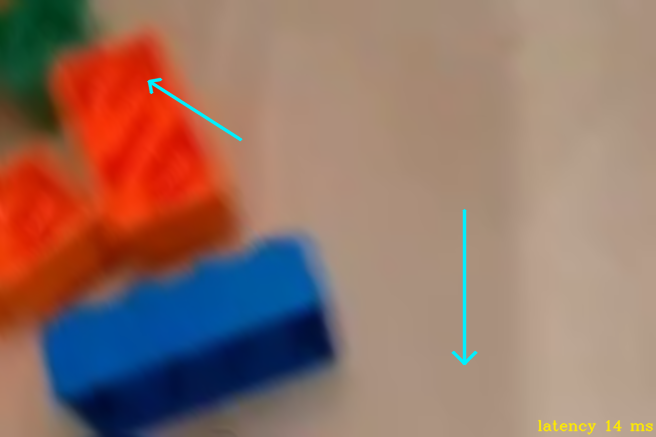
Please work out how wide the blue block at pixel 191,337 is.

35 millimeters

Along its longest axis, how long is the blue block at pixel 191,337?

66 millimeters

